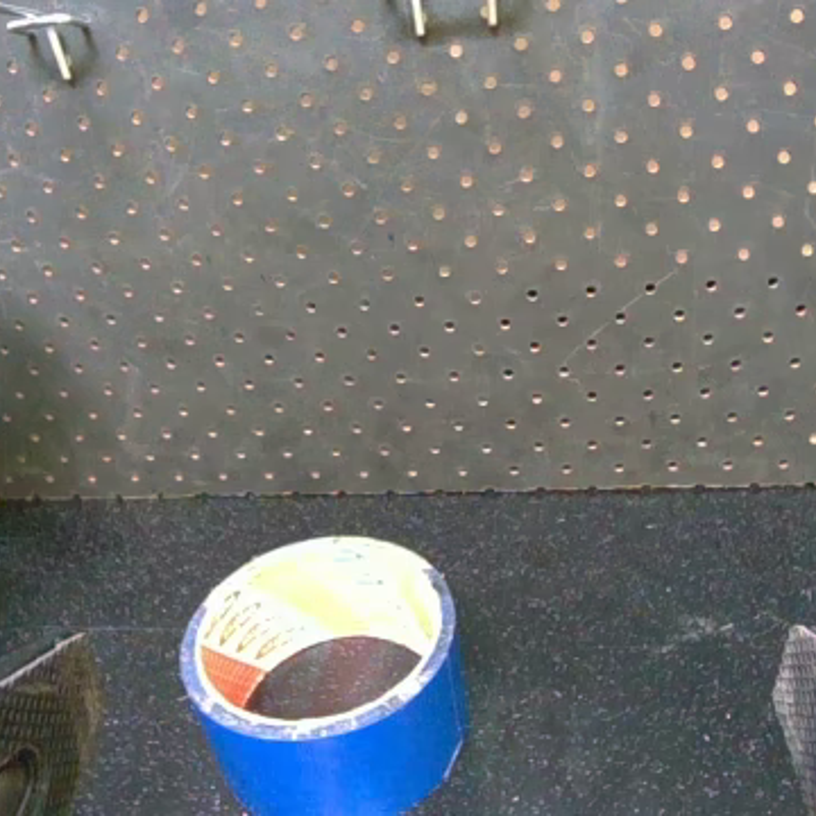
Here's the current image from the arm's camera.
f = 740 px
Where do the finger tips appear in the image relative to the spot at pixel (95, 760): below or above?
In the image, the finger tips are above the spot at pixel (95, 760).

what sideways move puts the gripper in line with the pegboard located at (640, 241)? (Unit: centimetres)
The horizontal offset in the image from the tool tip to the pegboard located at (640, 241) is 8.0 cm to the right.

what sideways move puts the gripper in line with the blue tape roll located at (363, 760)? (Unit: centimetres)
The horizontal offset in the image from the tool tip to the blue tape roll located at (363, 760) is 2.4 cm to the left.

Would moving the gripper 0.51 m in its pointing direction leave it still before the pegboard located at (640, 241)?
no

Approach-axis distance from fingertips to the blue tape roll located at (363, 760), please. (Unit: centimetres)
Looking down the gripper's axis, the fingertips are behind the blue tape roll located at (363, 760) by 7.0 cm.

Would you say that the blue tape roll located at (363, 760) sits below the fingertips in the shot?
Yes.

